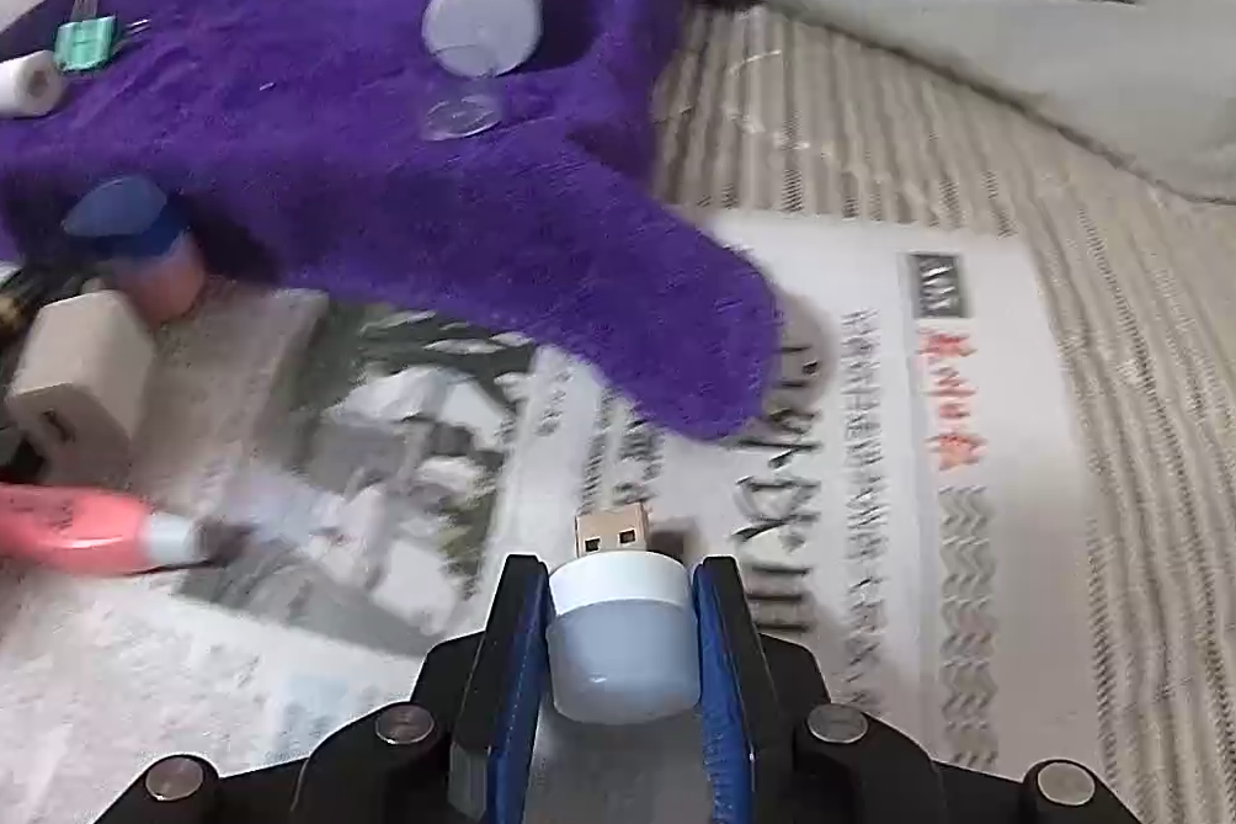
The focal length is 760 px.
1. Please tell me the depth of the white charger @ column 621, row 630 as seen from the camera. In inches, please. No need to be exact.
4 inches
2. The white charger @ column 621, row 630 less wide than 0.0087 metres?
no
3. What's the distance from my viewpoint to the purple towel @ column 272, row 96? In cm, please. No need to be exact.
23 centimetres
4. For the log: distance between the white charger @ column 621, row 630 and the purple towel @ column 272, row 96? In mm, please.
227 millimetres
